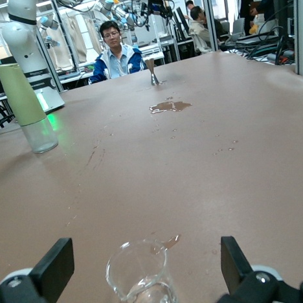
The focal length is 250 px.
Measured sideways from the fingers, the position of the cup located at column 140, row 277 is 1.3 cm left.
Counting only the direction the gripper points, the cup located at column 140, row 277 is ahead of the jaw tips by 8.1 cm.
